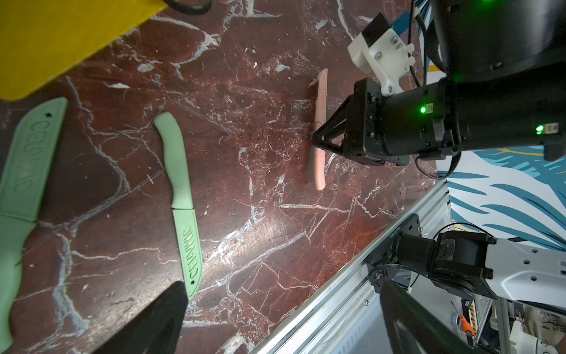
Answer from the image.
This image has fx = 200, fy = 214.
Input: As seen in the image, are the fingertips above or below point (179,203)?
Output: below
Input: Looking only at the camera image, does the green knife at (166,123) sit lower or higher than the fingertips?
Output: higher
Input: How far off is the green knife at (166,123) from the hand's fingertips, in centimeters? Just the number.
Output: 16.9
